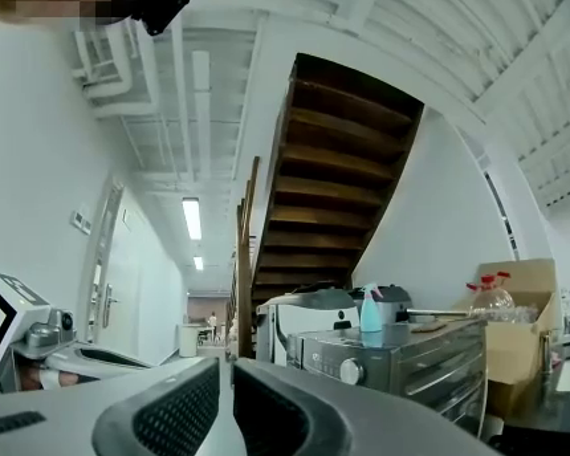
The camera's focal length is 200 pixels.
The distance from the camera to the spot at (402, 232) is 195 cm.
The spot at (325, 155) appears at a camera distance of 176 cm.
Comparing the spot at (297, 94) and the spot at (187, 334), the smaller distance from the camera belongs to the spot at (297, 94).
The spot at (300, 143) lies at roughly 171 cm from the camera.
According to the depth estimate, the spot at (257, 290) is 236 cm from the camera.
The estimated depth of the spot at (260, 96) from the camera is 138 cm.
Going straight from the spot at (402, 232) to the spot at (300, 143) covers 126 cm.
